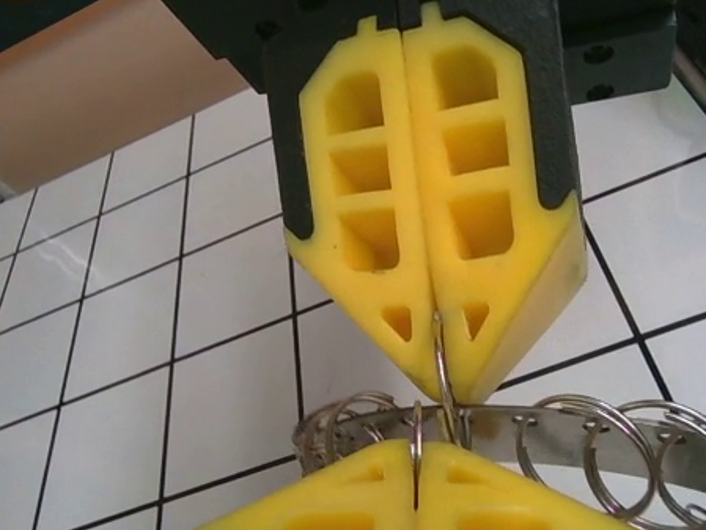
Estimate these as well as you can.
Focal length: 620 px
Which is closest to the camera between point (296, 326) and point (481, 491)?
Point (481, 491)

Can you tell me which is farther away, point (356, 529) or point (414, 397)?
Point (414, 397)

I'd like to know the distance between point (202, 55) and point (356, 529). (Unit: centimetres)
Around 68.3 centimeters

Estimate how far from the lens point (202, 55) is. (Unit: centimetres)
Around 68.3 centimeters

